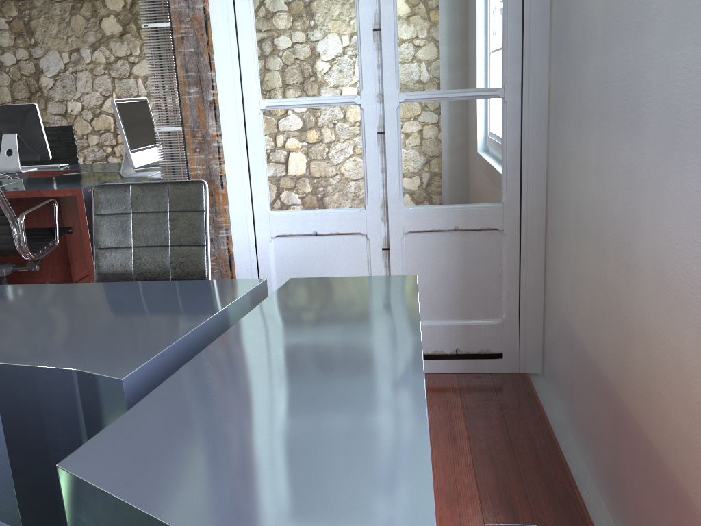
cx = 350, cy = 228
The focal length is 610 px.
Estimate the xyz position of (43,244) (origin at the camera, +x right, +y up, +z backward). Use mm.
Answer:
(-1723, -85, -3402)

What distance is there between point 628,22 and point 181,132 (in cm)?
168

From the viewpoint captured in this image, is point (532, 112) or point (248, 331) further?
point (532, 112)

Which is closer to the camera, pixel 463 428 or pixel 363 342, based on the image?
pixel 363 342

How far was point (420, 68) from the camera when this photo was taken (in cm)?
233

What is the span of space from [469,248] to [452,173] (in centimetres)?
32

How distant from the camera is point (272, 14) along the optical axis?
7.63 feet

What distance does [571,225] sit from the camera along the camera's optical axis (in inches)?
80.4

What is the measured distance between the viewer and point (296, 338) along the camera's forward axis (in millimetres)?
1390

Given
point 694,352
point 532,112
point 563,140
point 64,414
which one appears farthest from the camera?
point 532,112

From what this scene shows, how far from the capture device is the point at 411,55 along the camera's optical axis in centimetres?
232

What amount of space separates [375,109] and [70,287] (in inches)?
49.6

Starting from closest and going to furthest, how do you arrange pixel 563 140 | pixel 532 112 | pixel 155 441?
pixel 155 441, pixel 563 140, pixel 532 112

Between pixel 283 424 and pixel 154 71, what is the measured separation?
177 centimetres

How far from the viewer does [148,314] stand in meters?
1.59

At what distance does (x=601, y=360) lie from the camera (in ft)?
5.81

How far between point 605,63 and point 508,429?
1.28 metres

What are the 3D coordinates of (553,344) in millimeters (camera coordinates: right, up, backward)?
(790, -450, -2360)

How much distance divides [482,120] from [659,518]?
147 centimetres

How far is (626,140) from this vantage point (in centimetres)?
151

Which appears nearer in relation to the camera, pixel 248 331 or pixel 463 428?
pixel 248 331

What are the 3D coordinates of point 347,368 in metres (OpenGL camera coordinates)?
(-0.01, -0.28, -1.23)

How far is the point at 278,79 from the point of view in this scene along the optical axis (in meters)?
2.38
